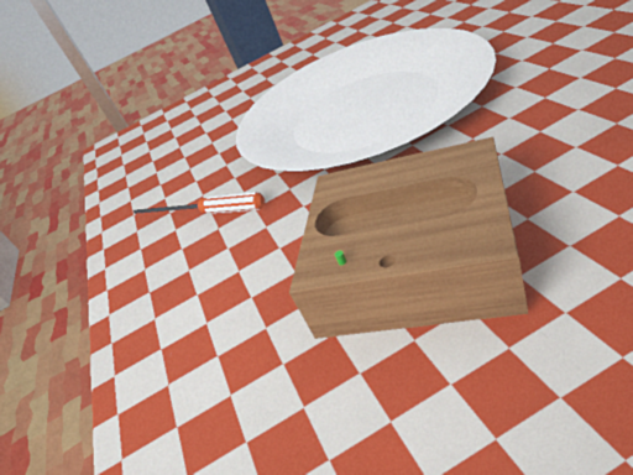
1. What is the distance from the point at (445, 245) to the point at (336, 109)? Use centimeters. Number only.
29.8
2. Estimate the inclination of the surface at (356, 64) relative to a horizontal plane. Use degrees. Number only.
22
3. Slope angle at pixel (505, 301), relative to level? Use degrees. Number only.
90
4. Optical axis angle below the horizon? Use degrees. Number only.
36
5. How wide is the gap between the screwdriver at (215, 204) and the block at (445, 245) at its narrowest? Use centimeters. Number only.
7.7
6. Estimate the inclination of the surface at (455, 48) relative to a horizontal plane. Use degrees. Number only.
24
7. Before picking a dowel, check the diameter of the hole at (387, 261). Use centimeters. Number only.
0.9
